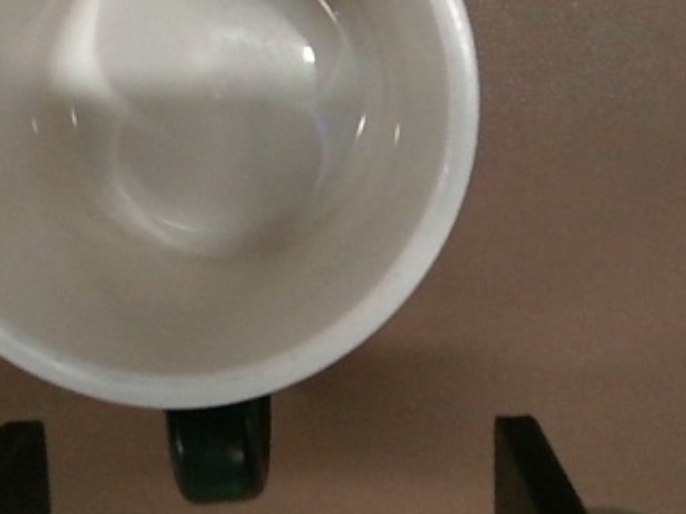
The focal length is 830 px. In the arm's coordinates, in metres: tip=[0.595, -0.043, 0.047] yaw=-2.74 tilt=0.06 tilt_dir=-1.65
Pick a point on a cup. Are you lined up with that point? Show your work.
Cup: at (166, 75)
Going straight down, the gripper lands at: (271, 433)
Offset right in the image ≈ -0.028 m
Offset up in the image ≈ 0.073 m
Image right, in the arm's axes = (cos(yaw), sin(yaw)) = (cos(-2.74), sin(-2.74)) = (-0.920, -0.391)
Image up, in the arm's axes = (-sin(yaw), cos(yaw)) = (0.391, -0.920)
Move = offset right · image right + offset up · image up = -0.028 · (-0.920, -0.391) + 0.073 · (0.391, -0.920) = (0.054, -0.056) m
New position = tip + move = (0.595, -0.043) + (0.054, -0.056) = (0.649, -0.099) m
Distance to move = √(0.054² + (-0.056)²) = 0.078 m
Lined up (within 0.02 m)? 0.078 ≥ 0.02, so no
